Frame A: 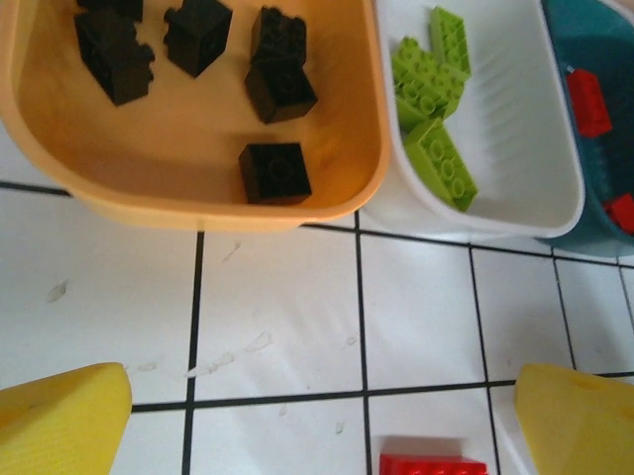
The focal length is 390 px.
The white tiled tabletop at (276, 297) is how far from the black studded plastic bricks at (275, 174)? 2.7 inches
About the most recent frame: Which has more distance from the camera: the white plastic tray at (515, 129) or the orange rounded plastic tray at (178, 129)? The white plastic tray
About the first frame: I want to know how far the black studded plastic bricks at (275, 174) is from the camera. 8.4 inches
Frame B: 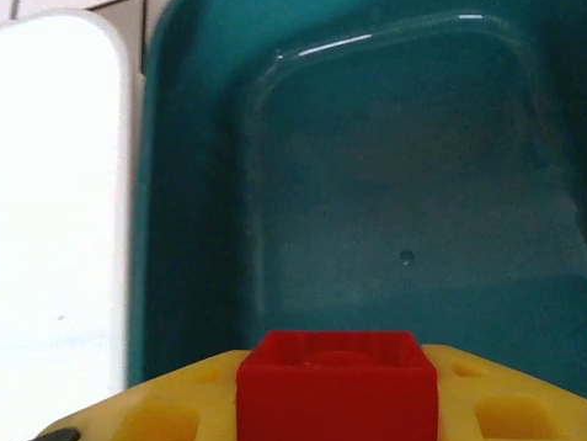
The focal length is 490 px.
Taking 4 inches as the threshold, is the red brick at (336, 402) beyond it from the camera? No
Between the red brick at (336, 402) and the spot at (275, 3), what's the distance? 7.2 inches
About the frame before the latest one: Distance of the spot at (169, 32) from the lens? 8.3 inches
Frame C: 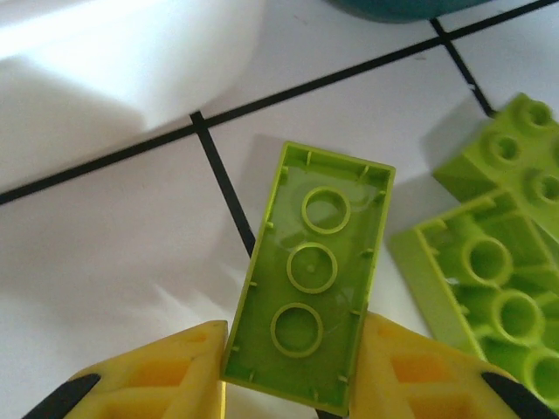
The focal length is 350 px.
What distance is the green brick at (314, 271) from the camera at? 3.5 inches
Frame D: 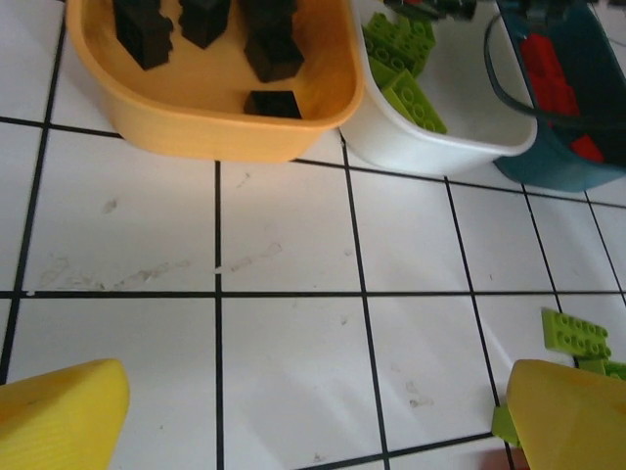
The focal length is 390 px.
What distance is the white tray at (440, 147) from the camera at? 10.5 inches
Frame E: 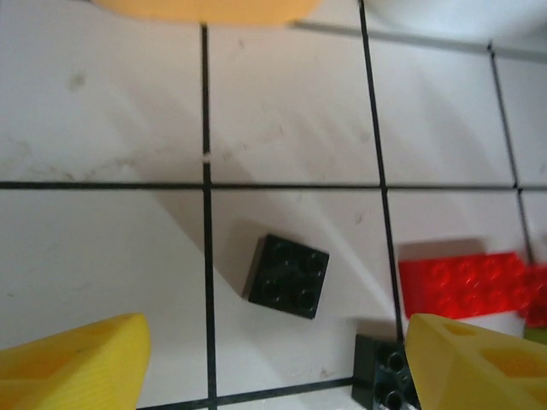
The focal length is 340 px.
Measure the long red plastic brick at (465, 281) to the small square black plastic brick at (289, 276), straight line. 3.7 inches
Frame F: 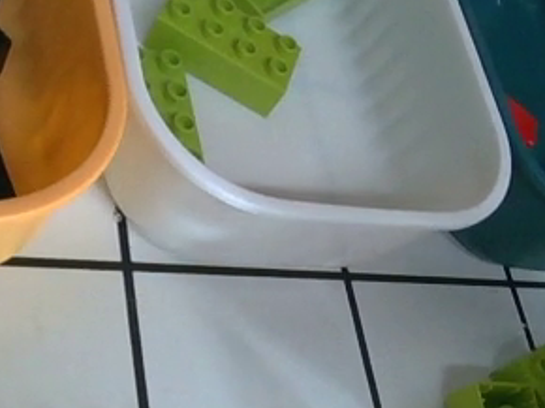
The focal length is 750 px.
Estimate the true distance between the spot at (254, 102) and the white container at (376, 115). 2.6 inches
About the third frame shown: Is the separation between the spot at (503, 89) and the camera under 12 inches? Yes
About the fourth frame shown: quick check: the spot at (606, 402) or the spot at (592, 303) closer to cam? The spot at (606, 402)
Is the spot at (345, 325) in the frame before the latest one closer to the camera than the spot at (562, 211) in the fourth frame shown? Yes
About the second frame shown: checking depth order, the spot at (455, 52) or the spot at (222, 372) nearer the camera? The spot at (222, 372)
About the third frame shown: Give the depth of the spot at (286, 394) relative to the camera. 3.1 inches
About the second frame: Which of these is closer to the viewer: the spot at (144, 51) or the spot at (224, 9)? The spot at (224, 9)
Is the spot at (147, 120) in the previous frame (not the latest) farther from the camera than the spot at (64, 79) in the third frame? Yes
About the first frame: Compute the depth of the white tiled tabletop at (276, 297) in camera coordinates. 8.7 inches
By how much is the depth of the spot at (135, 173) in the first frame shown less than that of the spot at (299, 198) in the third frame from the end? 2.9 inches
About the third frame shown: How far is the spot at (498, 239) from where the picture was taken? 3.9 inches
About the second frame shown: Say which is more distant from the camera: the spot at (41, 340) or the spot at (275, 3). The spot at (41, 340)
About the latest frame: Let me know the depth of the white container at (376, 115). 14.6 inches
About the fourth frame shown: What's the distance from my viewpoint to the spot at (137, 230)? 8.8 inches
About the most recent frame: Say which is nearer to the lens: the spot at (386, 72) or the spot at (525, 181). The spot at (525, 181)
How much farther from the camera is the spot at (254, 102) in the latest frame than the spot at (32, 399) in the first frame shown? 10.5 inches
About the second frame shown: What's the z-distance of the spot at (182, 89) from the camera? 7.7 inches
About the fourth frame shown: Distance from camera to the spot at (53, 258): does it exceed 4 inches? Yes
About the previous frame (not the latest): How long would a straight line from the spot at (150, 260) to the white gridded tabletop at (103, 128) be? 2.7 inches
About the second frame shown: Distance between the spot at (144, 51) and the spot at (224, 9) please 3.8 inches
